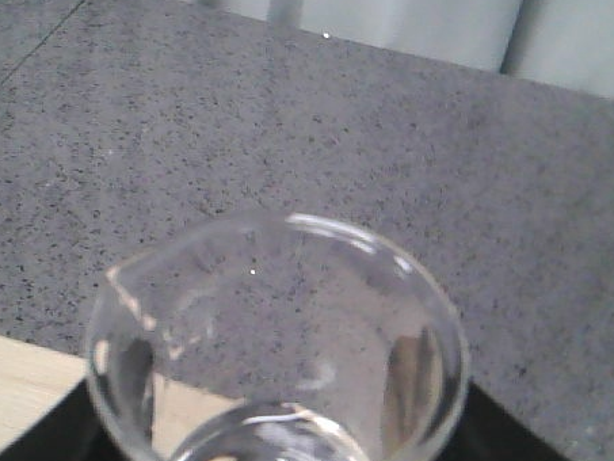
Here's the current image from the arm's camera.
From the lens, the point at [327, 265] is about 104 millimetres away.
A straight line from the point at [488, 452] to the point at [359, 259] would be 34 millimetres long.
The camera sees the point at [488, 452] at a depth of 82 millimetres.
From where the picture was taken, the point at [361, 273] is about 104 millimetres away.
